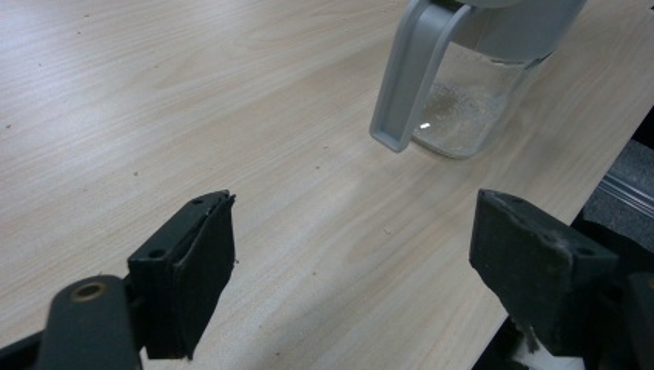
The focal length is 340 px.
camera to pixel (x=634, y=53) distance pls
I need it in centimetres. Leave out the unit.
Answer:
31.1
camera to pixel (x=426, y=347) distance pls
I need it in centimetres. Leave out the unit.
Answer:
13.7
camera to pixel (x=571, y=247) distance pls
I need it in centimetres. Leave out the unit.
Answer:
6.6
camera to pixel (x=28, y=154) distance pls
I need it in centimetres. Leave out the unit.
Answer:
18.0
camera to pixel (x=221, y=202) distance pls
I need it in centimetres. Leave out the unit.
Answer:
8.9
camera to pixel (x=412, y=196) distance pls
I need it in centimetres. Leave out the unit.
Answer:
18.5
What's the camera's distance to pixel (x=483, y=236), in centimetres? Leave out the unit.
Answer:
9.2
